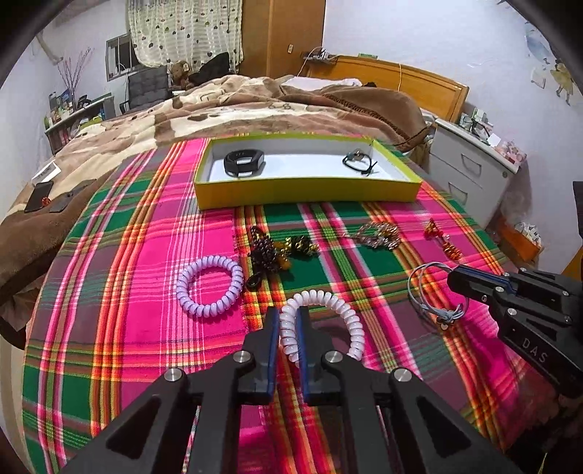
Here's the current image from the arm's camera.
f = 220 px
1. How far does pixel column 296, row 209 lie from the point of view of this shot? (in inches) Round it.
roughly 9in
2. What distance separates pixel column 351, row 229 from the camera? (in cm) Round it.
roughly 22cm
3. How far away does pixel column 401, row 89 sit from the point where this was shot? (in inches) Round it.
roughly 39in
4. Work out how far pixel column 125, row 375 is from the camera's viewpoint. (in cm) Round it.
roughly 11cm
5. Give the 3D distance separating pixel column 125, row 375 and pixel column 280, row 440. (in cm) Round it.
roughly 11cm
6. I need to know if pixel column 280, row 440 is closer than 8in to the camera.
yep
